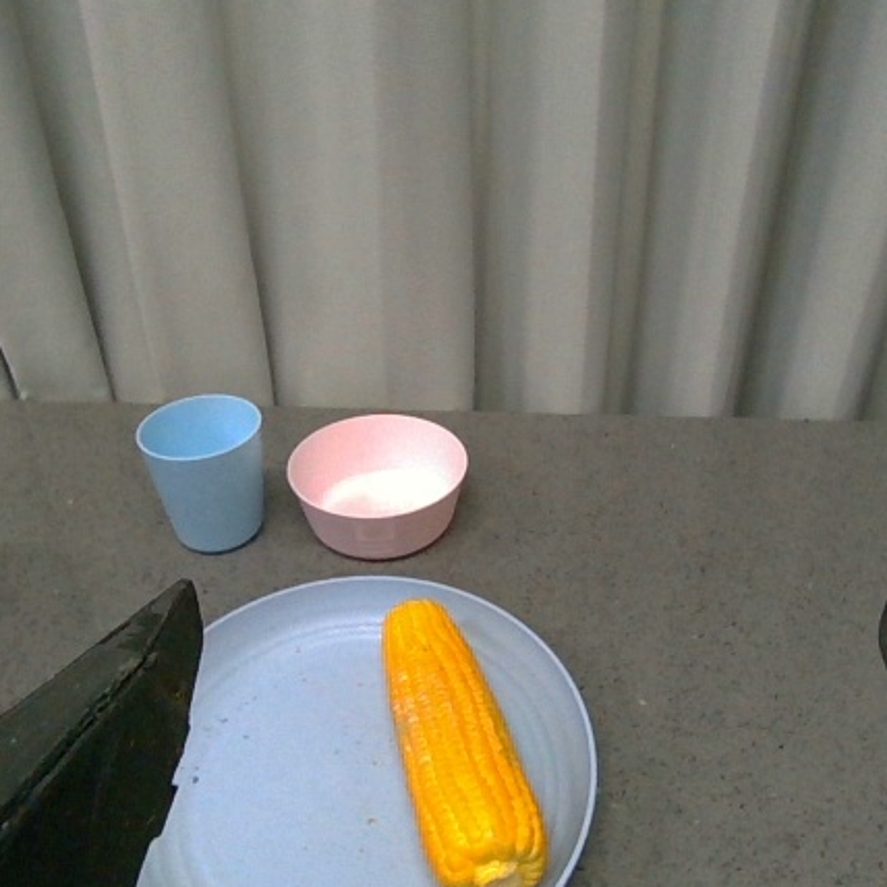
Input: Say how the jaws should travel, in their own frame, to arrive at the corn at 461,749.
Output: left: 0.3 inches, down: 9.1 inches, forward: 6.2 inches
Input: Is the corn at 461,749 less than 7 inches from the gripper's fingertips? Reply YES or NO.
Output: NO
